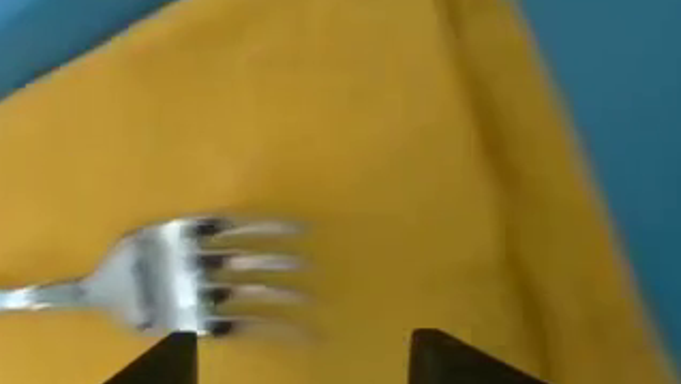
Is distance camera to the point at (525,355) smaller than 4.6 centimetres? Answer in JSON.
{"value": false}

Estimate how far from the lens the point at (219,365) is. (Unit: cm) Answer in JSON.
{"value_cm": 13.0}

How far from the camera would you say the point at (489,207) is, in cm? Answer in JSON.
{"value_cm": 11.1}

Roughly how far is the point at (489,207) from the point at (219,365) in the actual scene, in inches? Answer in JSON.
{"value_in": 2.3}

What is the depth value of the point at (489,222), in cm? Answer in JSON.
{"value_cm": 11.1}

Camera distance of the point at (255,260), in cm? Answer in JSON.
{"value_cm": 12.4}

